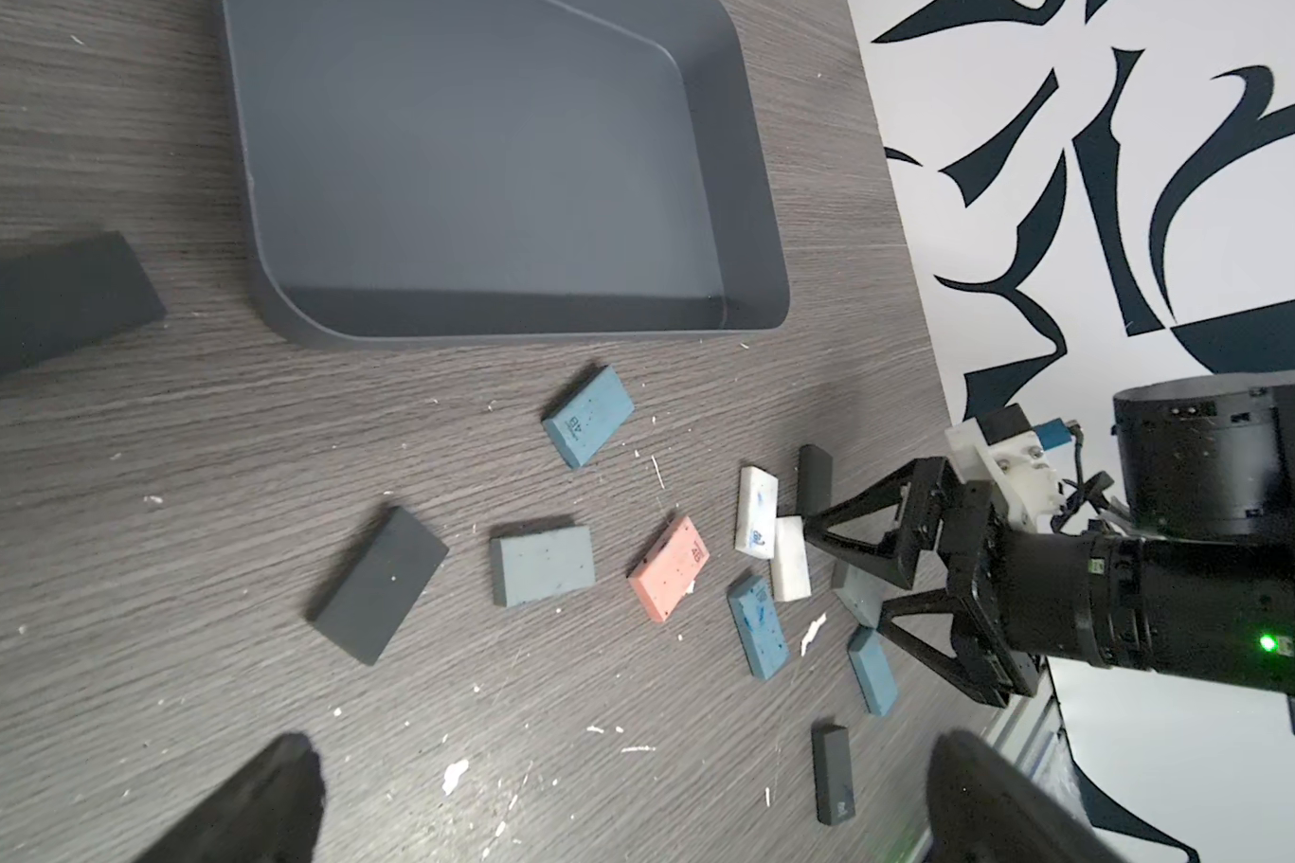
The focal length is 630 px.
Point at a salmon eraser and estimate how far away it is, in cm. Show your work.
Location: (662, 579)
Opposite edges: (643, 603), (698, 534)
Size in pixels = √((698 − 643)² + (603 − 534)²) = 88 px
True size ≈ 4.6 cm
Distance from the camera = focal length × true size / size in pixels = 630 × 4.6 / 88 = 32.9 cm
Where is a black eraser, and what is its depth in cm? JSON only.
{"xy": [24, 310], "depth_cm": 16.9}
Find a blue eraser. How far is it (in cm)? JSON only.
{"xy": [599, 408], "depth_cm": 29.6}
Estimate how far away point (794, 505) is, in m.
0.403
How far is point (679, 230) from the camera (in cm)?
36.8
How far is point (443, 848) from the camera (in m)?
0.224
